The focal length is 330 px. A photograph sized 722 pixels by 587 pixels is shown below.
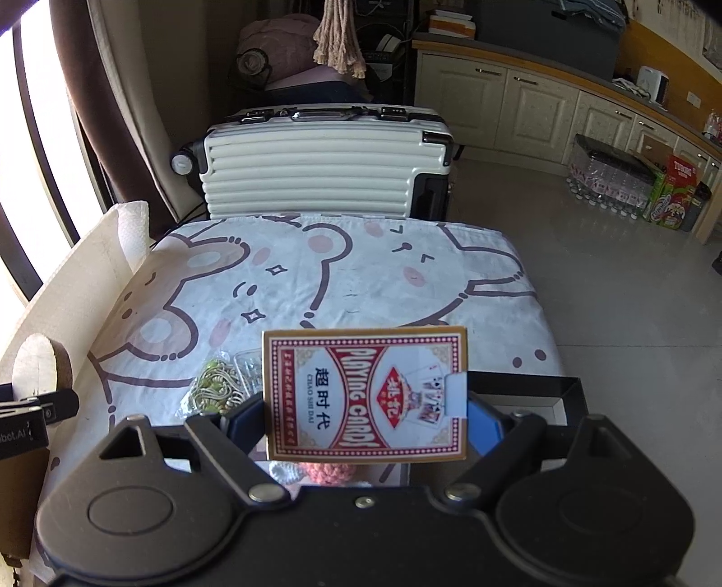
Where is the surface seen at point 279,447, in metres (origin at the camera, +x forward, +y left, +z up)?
(0.113, 0.031, -0.048)

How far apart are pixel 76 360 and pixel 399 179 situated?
654mm

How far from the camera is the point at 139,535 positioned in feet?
0.123

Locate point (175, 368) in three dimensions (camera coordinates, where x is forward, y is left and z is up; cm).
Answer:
(40.2, 25.6, -7.2)

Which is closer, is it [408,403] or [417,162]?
[408,403]

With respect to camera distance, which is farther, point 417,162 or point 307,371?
point 417,162

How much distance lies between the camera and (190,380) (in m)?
0.391

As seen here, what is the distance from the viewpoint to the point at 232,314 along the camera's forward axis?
0.481 meters

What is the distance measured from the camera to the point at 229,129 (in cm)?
55.6

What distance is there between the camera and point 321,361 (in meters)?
0.117

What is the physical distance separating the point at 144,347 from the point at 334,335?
17.42 inches

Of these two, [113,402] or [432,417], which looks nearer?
[432,417]

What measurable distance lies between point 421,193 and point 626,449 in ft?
2.045

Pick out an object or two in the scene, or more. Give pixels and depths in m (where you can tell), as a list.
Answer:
- coiled beaded chain (214, 388)
- black tray (528, 385): 0.354 m
- disc (42, 363)
- red playing-card box (365, 393): 0.115 m

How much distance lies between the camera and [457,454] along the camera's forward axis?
11.1 centimetres

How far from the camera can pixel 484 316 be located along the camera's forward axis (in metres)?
0.461

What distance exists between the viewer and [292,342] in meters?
0.118

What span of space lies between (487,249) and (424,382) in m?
0.520
